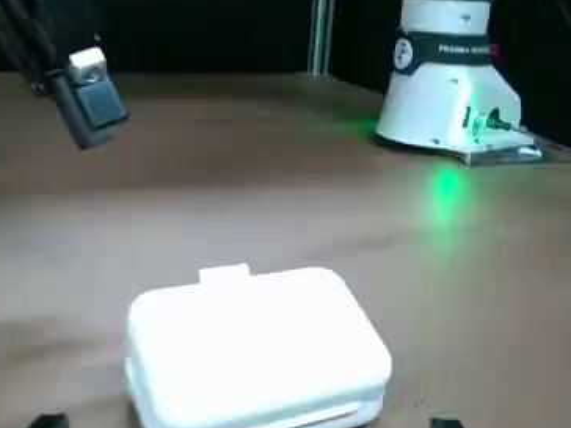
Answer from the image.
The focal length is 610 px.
How far are the gripper fingertips from the box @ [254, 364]? No need to be exact. Reply in plain English.
=> Measured from the fingertips, the box is 9 cm away.
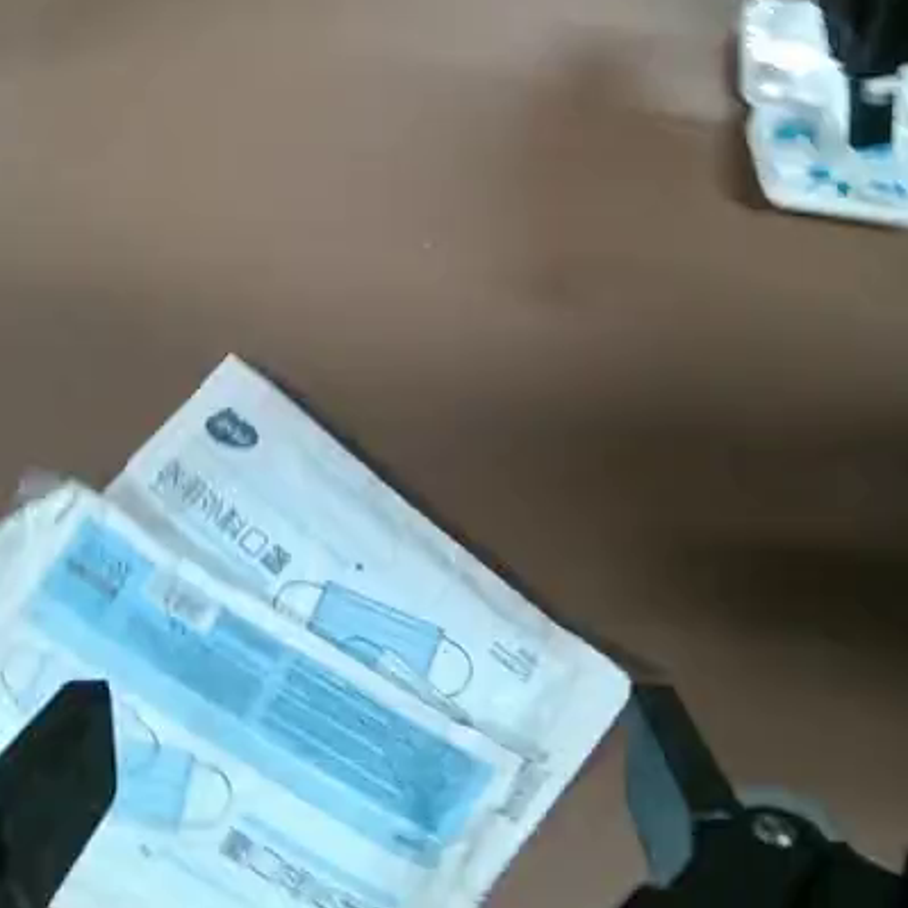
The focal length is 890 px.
How far are the gripper fingertips from the blue-and-white mask packet @ [260, 674]? No need to be exact. Reply in plain English.
=> Measured from the fingertips, the blue-and-white mask packet @ [260, 674] is 23 cm away.
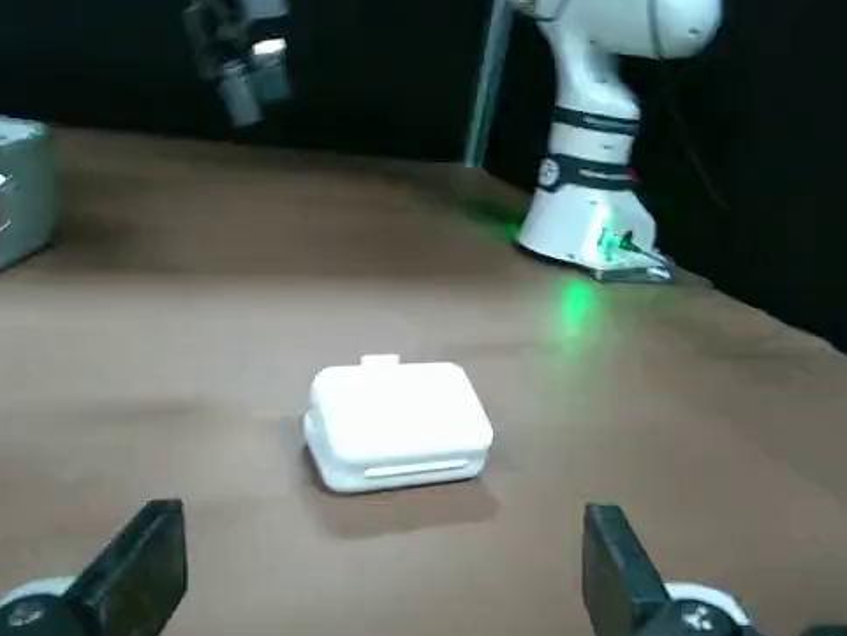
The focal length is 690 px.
How far are the gripper fingertips from the box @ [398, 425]? No need to be exact. Reply in plain English.
=> Measured from the fingertips, the box is 26 cm away.
